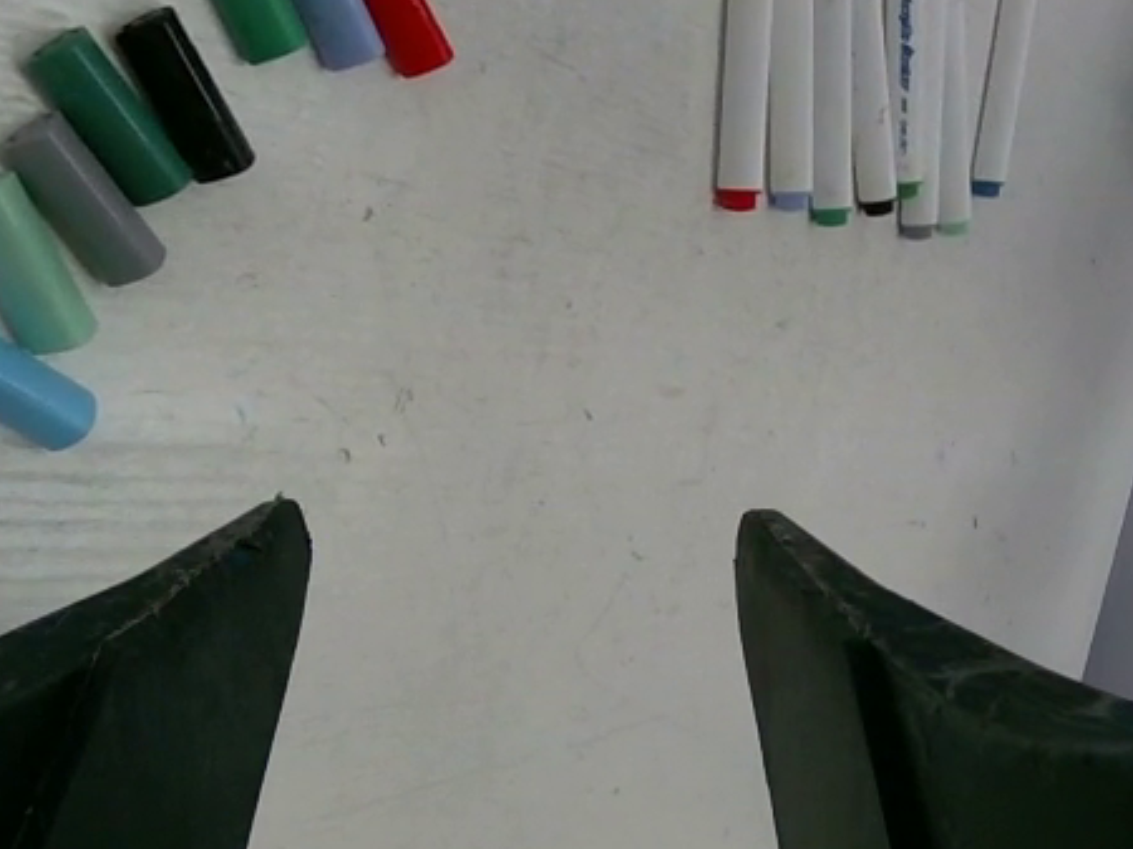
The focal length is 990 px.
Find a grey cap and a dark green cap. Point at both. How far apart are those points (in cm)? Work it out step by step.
Grey cap: at (84, 197), depth ≈ 17.0 cm
Dark green cap: at (112, 114), depth ≈ 16.9 cm
Gap in the image plane ≈ 1.5 cm
Depth gap = 17.0 - 16.9 = 0.1 cm
Straight-line distance = √(gap in the image plane² + depth gap²) = √(1.5² + 0.1²) = 1.5 cm
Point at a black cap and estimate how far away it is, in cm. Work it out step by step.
Pixel: (185, 94)
Opposite edges: (157, 112), (214, 81)
Size in pixels = √((214 - 157)² + (112 - 81)²) = 65 px
Actual size ≈ 1.2 cm
Distance from the camera = focal length × actual size / size in pixels = 990 × 1.2 / 65 = 18.3 cm
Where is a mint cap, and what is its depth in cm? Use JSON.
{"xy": [16, 260], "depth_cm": 16.5}
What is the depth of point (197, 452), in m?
0.206
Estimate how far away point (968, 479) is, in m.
0.494
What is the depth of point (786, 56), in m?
0.301
